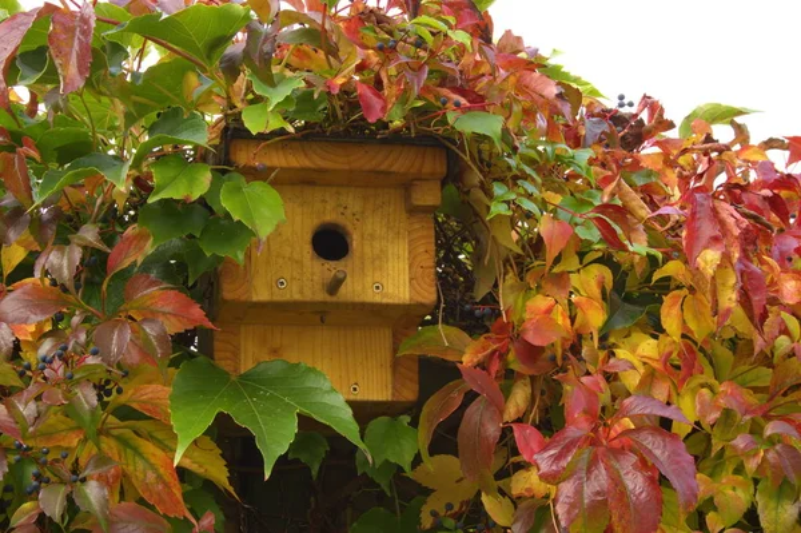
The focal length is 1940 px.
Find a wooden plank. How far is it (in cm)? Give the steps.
Pixel: (338, 163)
Edges: (228, 158), (445, 166)
Size in the image = √((445 - 228)² + (166 - 158)²) = 217 px
Physical size ≈ 18.5 cm
Distance = focal length × physical size / size in the image = 1940 × 18.5 / 217 = 165.4 cm
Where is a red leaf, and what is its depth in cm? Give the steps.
Pixel: (479, 441)
Edges: (482, 397), (482, 489)
Size in the image = 489 - 397 = 92 px
Physical size ≈ 7.6 cm
Distance = focal length × physical size / size in the image = 1940 × 7.6 / 92 = 160.3 cm
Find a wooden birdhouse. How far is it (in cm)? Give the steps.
Pixel: (337, 263)
Edges: (318, 368), (358, 143)
Size in the image = √((358 - 318)² + (368 - 143)²) = 229 px
Physical size ≈ 19.6 cm
Distance = focal length × physical size / size in the image = 1940 × 19.6 / 229 = 166.0 cm
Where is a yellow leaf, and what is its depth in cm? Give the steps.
Pixel: (673, 313)
Edges: (672, 335), (676, 290)
Size in the image = √((676 - 672)² + (335 - 290)²) = 45 px
Physical size ≈ 3.8 cm
Distance = focal length × physical size / size in the image = 1940 × 3.8 / 45 = 163.8 cm
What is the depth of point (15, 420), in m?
1.484
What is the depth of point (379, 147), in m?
1.663
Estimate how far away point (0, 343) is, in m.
1.515
